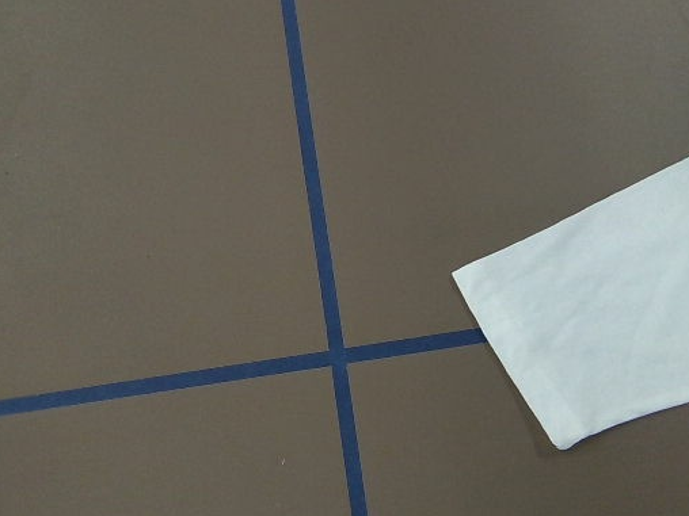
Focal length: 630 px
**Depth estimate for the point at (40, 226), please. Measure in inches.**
17.1

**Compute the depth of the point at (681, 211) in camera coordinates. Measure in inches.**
16.4

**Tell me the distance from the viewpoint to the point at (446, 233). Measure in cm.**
42.1

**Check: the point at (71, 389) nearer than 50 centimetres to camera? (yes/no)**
Yes

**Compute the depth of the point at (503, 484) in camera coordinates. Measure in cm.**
39.0

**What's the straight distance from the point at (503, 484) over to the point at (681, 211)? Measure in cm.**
21.6

